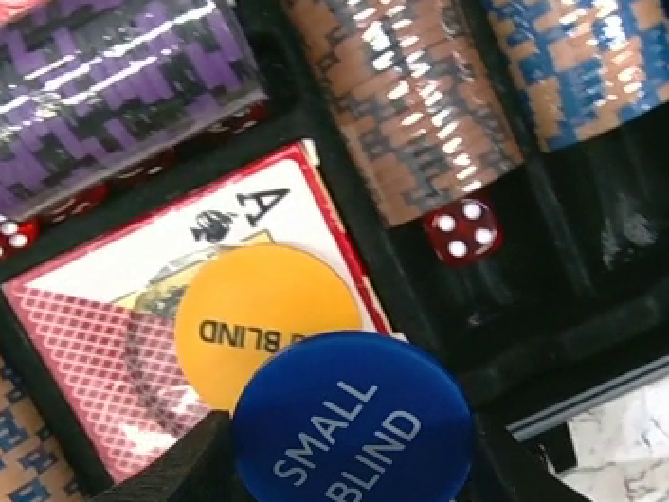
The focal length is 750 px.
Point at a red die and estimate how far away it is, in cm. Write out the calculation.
Location: (463, 230)
Endpoints: (432, 246), (494, 217)
Span in pixels = √((494 − 432)² + (246 − 217)²) = 68 px
Real span ≈ 1.8 cm
Depth = focal length × real span / span in pixels = 750 × 1.8 / 68 = 19.9 cm
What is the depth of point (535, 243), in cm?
20.8
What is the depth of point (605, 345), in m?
0.191
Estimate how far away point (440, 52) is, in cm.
17.0
